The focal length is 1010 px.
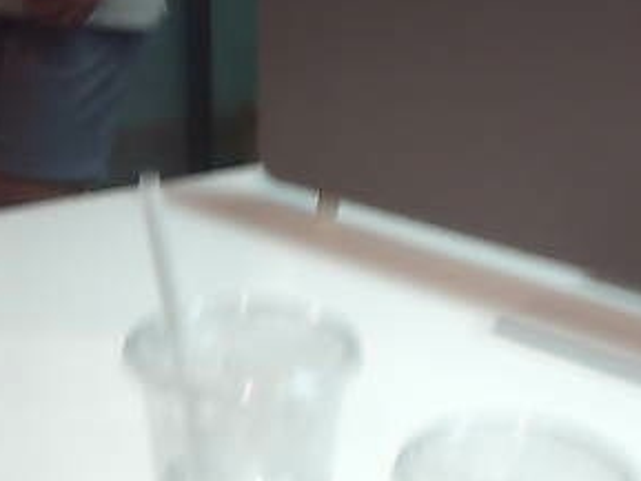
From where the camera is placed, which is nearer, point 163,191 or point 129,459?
point 129,459

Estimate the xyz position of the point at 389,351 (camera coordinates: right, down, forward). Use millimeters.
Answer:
(52, 85, 774)

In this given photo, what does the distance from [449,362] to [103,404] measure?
252 millimetres

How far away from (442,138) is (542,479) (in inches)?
25.64

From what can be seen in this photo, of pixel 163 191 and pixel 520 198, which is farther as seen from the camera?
pixel 163 191

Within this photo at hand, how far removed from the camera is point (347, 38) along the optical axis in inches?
41.04

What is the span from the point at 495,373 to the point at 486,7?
1.165 feet

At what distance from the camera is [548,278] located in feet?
3.120

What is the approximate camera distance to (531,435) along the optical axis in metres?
0.394

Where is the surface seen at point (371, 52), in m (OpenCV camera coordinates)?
(0.052, -0.185, 1.024)

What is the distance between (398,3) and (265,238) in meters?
0.261

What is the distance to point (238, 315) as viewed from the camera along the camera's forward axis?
1.467 feet

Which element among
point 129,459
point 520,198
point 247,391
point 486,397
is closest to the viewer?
point 247,391

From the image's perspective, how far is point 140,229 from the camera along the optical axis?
1.029 meters

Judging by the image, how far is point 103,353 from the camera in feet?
2.465

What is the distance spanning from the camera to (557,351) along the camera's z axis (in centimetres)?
78.2

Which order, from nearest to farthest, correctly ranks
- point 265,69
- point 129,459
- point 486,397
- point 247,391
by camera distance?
point 247,391 < point 129,459 < point 486,397 < point 265,69

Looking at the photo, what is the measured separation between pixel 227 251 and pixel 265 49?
0.848 ft

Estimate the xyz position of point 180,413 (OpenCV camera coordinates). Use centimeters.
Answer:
(-5.4, 6.7, 39.6)

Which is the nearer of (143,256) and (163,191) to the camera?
(143,256)

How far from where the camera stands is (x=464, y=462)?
38.0 centimetres

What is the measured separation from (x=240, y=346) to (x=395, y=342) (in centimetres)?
38.4

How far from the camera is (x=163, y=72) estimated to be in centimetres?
368.1
